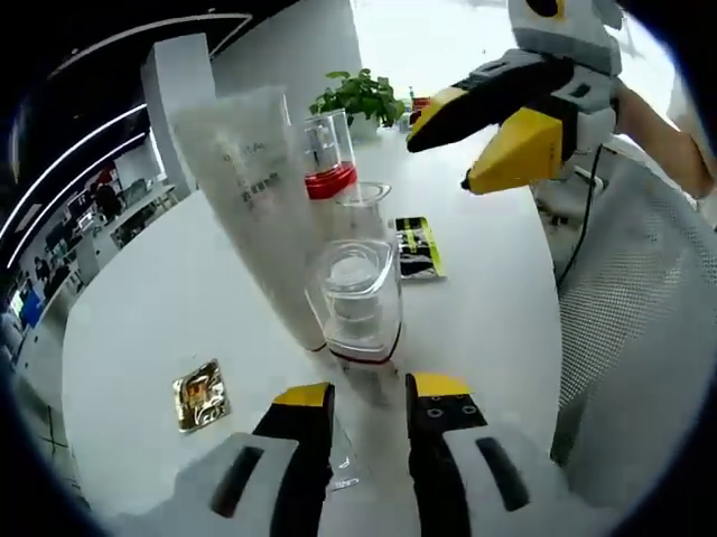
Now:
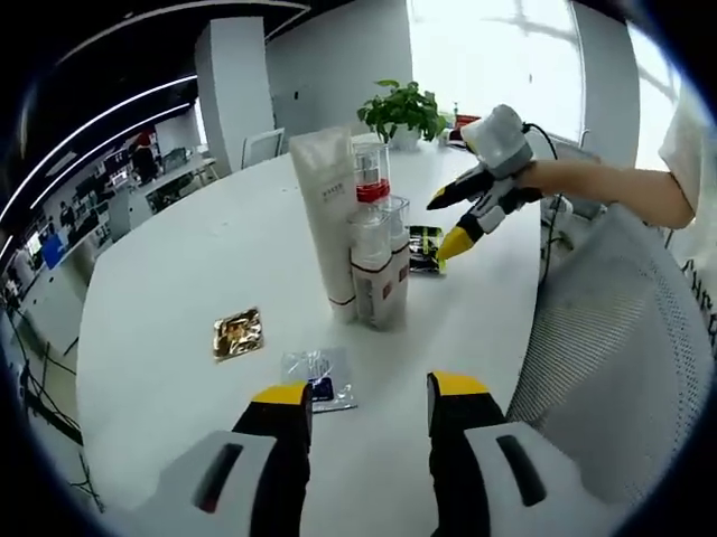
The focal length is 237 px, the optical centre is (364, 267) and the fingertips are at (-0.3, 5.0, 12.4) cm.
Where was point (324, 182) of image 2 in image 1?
[243, 173]
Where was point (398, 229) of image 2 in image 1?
[380, 232]
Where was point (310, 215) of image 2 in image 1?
[228, 227]
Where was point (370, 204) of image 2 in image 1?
[330, 200]
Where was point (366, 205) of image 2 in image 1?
[325, 202]
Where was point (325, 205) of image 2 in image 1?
[251, 210]
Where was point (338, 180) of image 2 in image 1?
[270, 169]
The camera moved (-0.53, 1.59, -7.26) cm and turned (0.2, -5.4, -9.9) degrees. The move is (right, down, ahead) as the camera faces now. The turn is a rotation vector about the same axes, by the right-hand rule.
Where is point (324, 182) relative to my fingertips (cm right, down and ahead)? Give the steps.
In image 1: (243, 173)
Lens distortion: too large to triangulate
Estimated depth ≈ 15.7 cm
Right of the camera ≈ -2.8 cm
Down from the camera ≈ -5.9 cm
From the fingertips = (right, down, depth) - fingertips = (-2.8, -5.9, 15.7) - (-0.3, 5.0, 12.4) = (-2.5, -10.9, 3.3) cm
Between the fingers? no
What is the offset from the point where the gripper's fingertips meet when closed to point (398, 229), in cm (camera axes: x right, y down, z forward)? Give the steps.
In image 1: (380, 232)
Lens distortion: small
With the camera's turn undone = (380, 232) rotated by (-0.2, 5.4, 9.9) degrees = (408, 238)
Shift in x = 408 - 398 = 10 px
Pixels from centre = 408 - 364 = 44 px
Depth = (focal length × move right - pixels from centre × move ahead) / shift = (237 × (-0.53) - 44 × (-7.26)) / 10 = (-125.61 - (-319.44)) / 10 = 193.83 / 10 = 19.4 cm
Right of the camera = (x - centre x) × depth / focal length = (398 - 364) × 19.4 / 237 = 2.8 cm
Down from the camera = (y - centre y) × depth / focal length = (229 - 267) × 19.4 / 237 = -3.1 cm
From the fingertips = (right, down, depth) - fingertips = (2.8, -3.1, 19.4) - (-0.3, 5.0, 12.4) = (3.1, -8.1, 7.0) cm
Between the fingers? no
